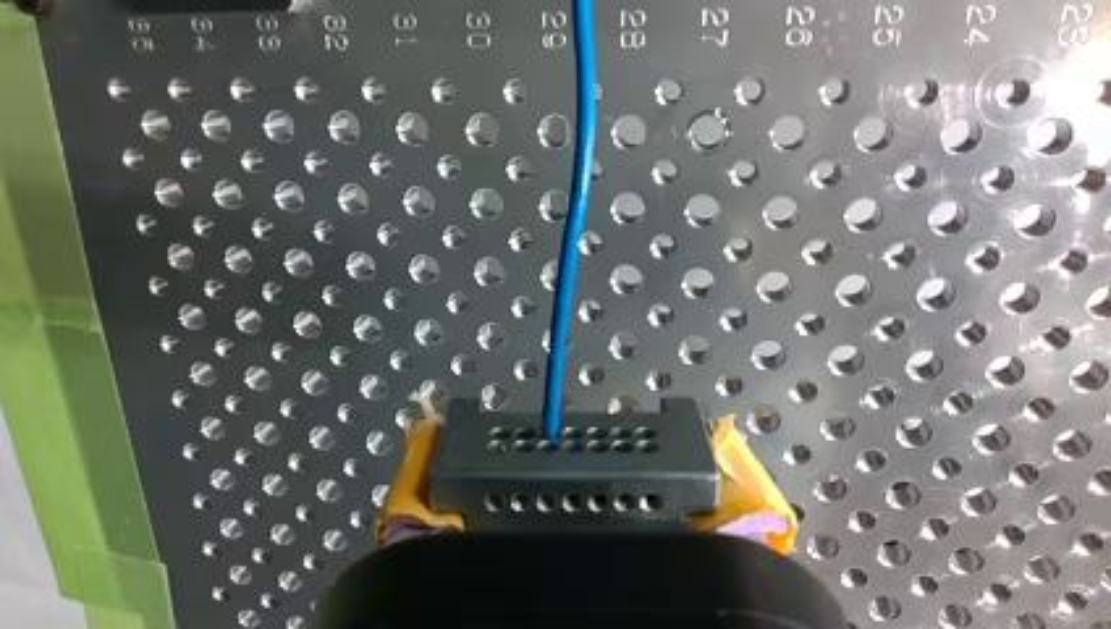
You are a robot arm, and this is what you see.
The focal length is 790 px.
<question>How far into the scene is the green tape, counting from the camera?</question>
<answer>28 cm</answer>
